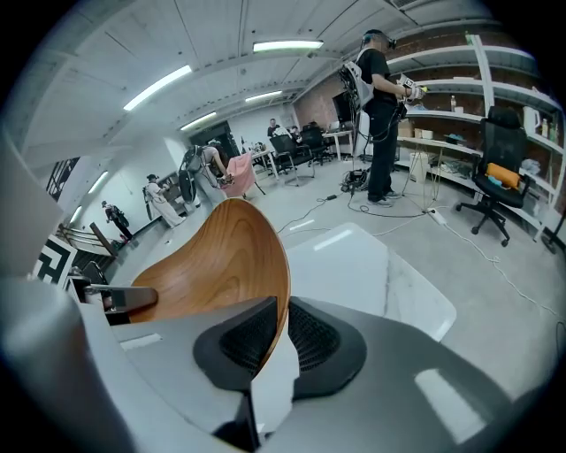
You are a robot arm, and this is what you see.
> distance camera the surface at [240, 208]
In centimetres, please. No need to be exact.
The surface at [240, 208] sits about 18 centimetres away.
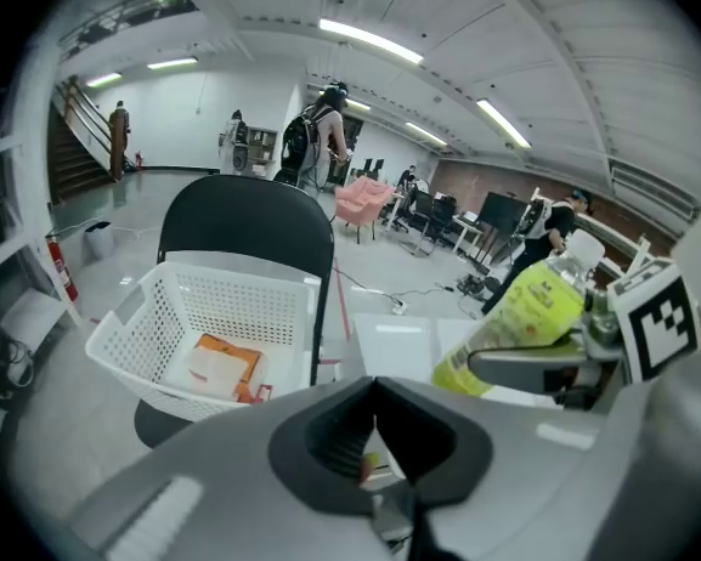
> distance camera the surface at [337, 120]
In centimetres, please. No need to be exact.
The surface at [337, 120] sits about 120 centimetres away.
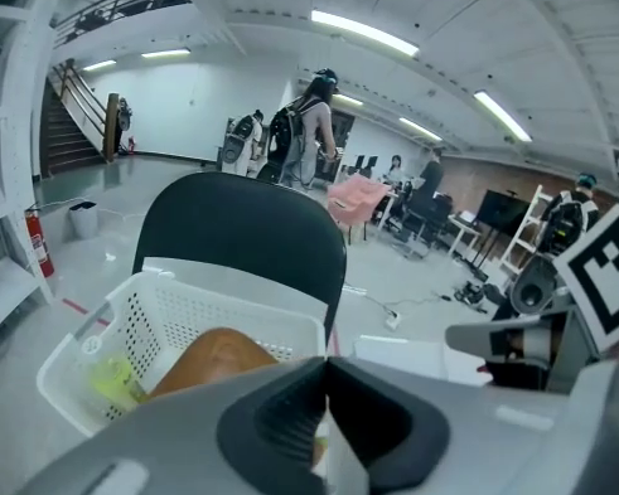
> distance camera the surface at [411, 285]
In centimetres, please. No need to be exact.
The surface at [411, 285] sits about 184 centimetres away.
